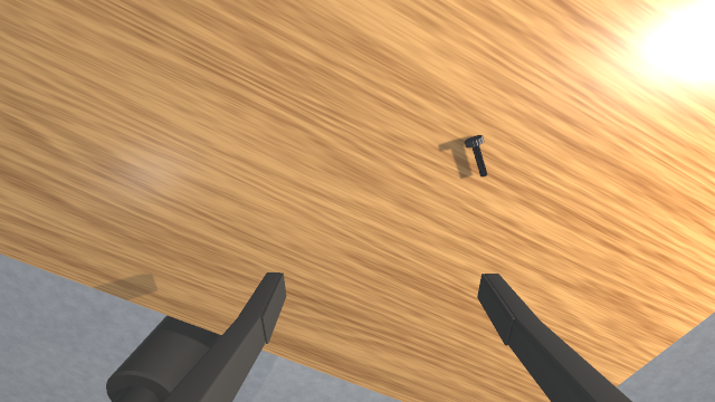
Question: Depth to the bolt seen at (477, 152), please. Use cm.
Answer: ~21.6 cm

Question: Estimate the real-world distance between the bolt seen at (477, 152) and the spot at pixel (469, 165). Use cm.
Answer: ~1.7 cm

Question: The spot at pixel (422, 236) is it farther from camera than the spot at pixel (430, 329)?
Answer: Nope

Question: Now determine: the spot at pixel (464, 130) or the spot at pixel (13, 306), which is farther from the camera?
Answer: The spot at pixel (13, 306)

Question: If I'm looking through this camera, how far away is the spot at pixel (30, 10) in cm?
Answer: ~19.9 cm

